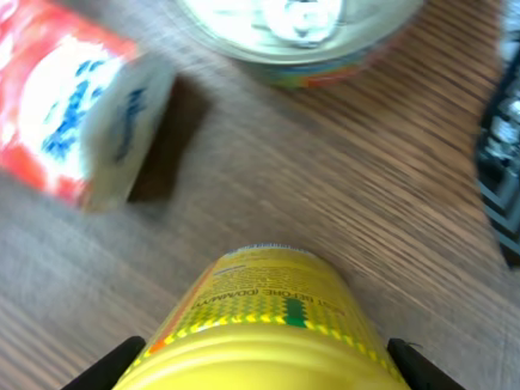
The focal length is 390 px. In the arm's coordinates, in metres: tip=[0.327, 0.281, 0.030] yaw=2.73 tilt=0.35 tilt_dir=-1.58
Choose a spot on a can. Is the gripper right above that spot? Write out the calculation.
Can: pixel (263, 359)
Going straight down, the gripper lands at: (282, 301)
Error right in the image ≈ 0.004 m
Error up in the image ≈ 0.017 m (as if seen from straight overhead; perspective puts the point's pixel below the landing spot)
Image right, in the arm's axes = (cos(yaw), sin(yaw)) = (cos(2.73), sin(2.73)) = (-0.916, 0.400)
Image up, in the arm's axes = (-sin(yaw), cos(yaw)) = (-0.400, -0.916)
Move = error right · image right + error up · image up = 0.004 · (-0.916, 0.400) + 0.017 · (-0.400, -0.916) = (-0.010, -0.014) m
Target = tip + move = (0.327, 0.281) + (-0.010, -0.014) = (0.317, 0.267) m
Length of the move = √((-0.010)² + (-0.014)²) = 0.017 m
Lined up (within 0.02 m)? 0.017 < 0.02, so yes
